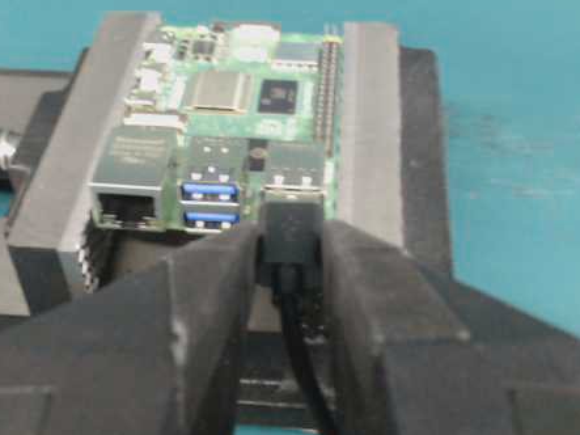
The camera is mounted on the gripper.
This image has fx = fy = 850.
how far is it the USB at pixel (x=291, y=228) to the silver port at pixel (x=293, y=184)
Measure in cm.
2.1 centimeters
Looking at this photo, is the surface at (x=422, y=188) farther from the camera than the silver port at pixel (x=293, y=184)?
yes
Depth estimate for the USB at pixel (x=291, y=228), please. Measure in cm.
16.7 centimeters
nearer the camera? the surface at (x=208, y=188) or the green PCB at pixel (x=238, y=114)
the surface at (x=208, y=188)
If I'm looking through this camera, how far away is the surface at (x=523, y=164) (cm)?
30.4 centimeters
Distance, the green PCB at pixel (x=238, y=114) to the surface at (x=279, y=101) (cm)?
1.2 centimeters
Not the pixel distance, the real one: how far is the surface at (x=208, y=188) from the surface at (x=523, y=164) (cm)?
15.5 centimeters
